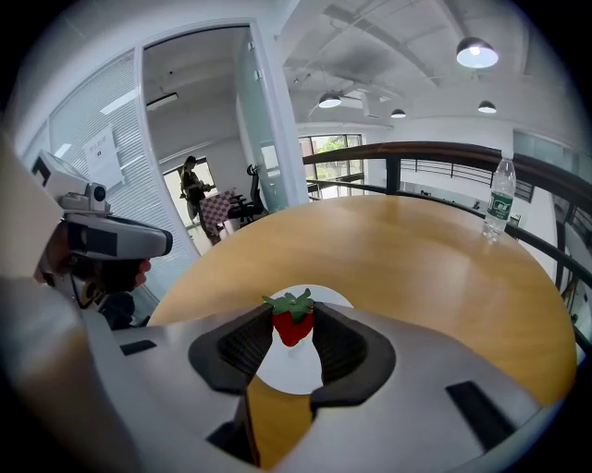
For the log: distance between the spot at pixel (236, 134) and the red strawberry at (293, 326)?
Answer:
419.2 centimeters.
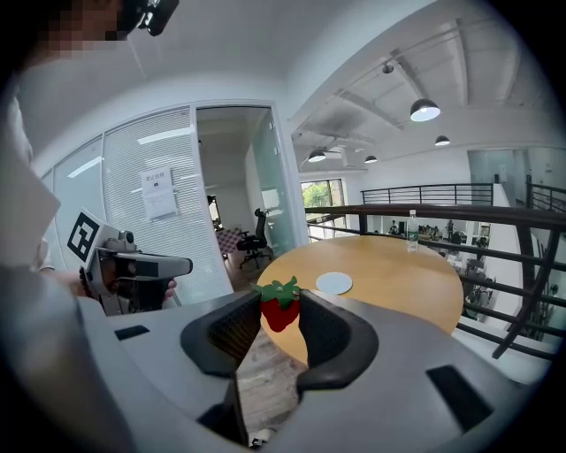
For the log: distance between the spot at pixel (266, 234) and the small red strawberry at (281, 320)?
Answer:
264.9 centimeters.
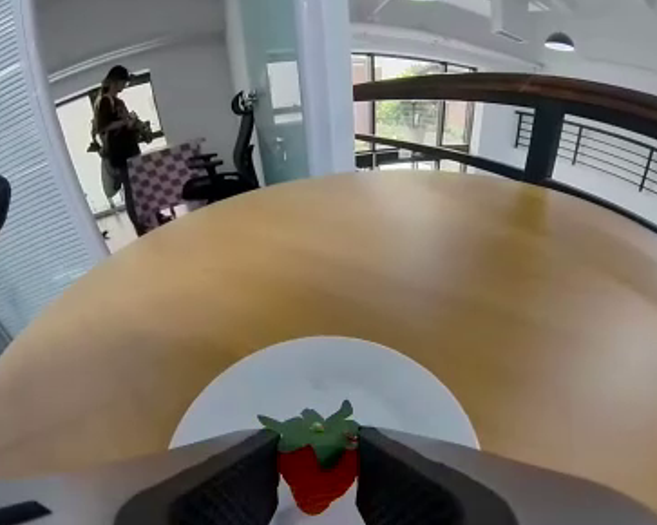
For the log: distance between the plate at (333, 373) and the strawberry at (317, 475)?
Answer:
6.7 centimeters.
